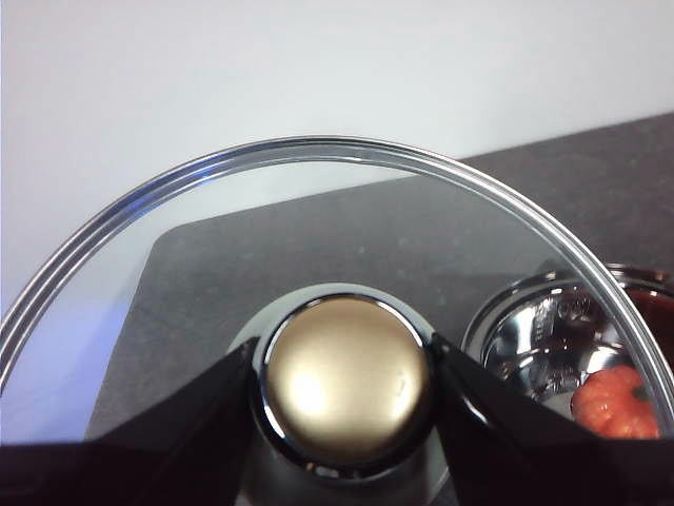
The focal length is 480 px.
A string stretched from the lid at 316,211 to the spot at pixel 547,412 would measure 30.6 in.
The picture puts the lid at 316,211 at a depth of 33.6 in.
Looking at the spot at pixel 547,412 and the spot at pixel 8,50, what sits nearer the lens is the spot at pixel 547,412.
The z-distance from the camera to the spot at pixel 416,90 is 31.0 in.
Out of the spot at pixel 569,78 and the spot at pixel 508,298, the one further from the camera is the spot at pixel 569,78.
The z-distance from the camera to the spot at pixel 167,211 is 35.2 in.
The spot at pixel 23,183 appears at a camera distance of 31.6 in.
